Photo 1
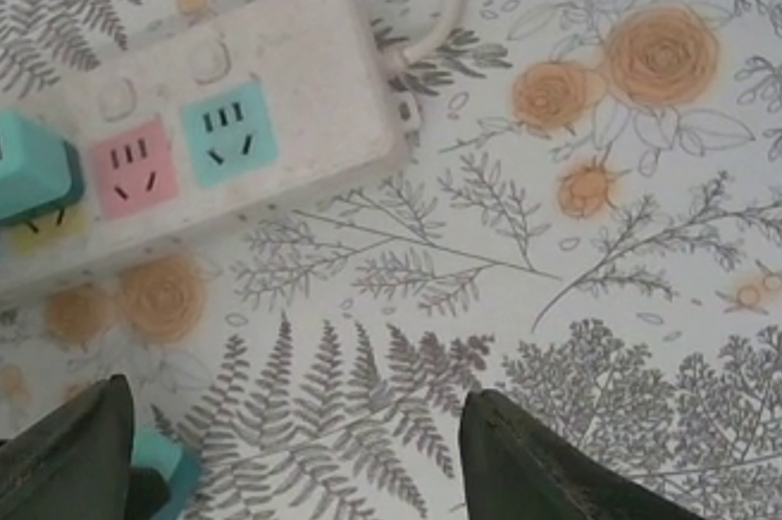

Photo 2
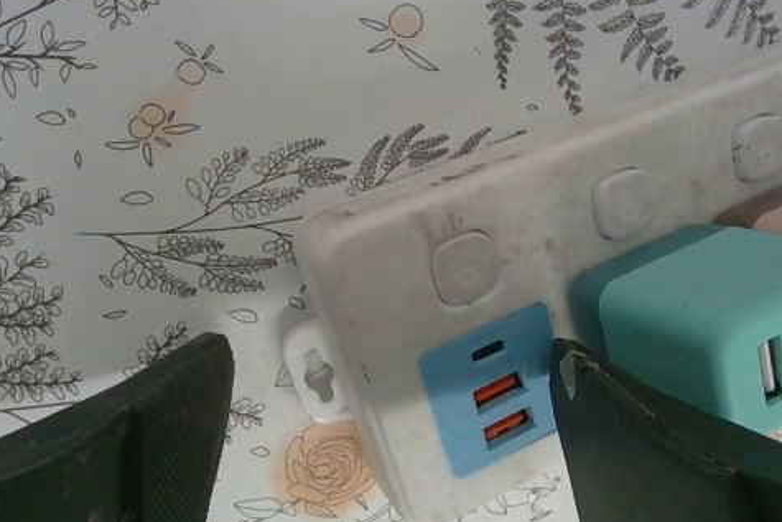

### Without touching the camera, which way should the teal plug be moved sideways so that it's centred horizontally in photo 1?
Right

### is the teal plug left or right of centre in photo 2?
Right

